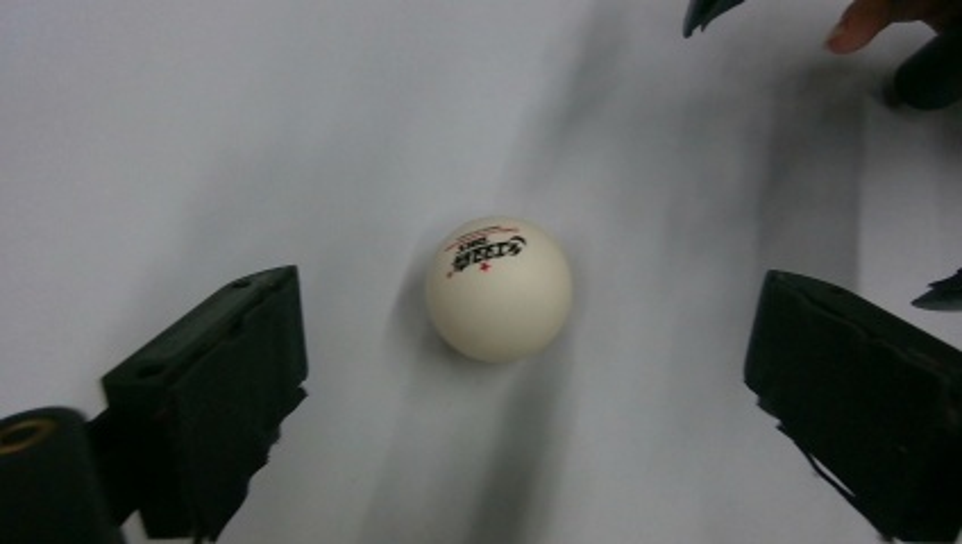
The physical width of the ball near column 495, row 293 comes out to 4 centimeters.
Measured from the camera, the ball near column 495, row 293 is 12 centimeters away.
